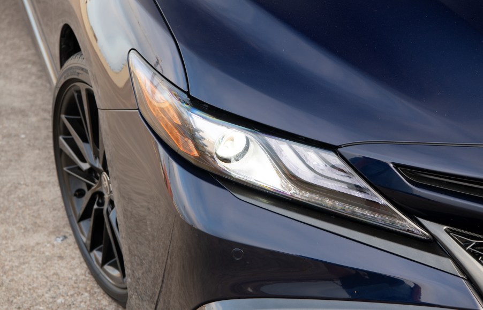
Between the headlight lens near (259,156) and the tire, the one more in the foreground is the headlight lens.
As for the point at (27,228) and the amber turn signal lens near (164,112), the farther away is the point at (27,228).
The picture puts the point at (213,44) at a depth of 5.2 ft.
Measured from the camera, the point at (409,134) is 4.9 ft away.
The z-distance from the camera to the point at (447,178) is 4.9 ft.
